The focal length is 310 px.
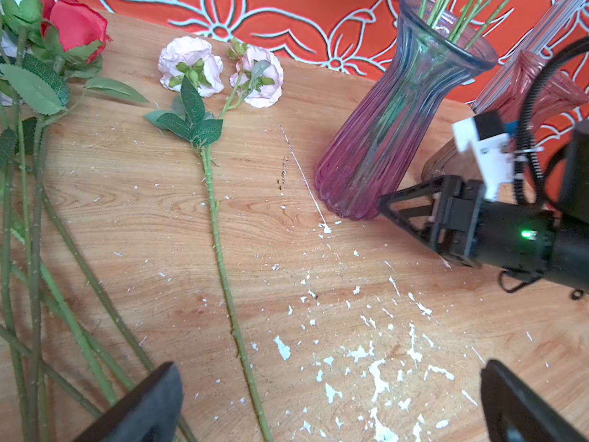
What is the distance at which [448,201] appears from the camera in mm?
266

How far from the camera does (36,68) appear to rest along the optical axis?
29.6 centimetres

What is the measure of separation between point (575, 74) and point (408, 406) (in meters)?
0.769

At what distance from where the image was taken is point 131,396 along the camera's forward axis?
0.087 m

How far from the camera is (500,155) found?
0.276 metres

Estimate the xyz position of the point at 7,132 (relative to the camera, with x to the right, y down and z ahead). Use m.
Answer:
(-0.226, -0.067, 0.267)

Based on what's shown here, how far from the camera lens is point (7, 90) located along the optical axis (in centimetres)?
31.6

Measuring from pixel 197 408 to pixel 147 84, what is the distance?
359 millimetres

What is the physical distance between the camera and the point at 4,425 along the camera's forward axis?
0.208 meters

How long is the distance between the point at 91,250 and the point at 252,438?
0.192 metres

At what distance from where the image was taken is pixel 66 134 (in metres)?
0.331

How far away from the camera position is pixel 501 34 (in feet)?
2.123

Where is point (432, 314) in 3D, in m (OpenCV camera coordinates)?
(0.164, 0.102, 0.353)

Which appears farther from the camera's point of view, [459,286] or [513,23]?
[513,23]

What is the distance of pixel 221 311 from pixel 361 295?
14.8 cm

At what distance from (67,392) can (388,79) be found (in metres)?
0.340

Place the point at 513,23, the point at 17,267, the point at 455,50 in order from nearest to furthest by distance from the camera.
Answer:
1. the point at 455,50
2. the point at 17,267
3. the point at 513,23

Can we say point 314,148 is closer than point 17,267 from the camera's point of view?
No

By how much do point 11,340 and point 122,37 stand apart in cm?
39.1

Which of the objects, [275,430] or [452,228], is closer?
[275,430]

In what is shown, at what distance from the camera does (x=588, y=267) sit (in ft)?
0.707

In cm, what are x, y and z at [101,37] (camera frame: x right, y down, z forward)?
(-19.4, -17.6, 32.5)

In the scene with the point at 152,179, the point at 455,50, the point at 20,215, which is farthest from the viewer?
the point at 152,179
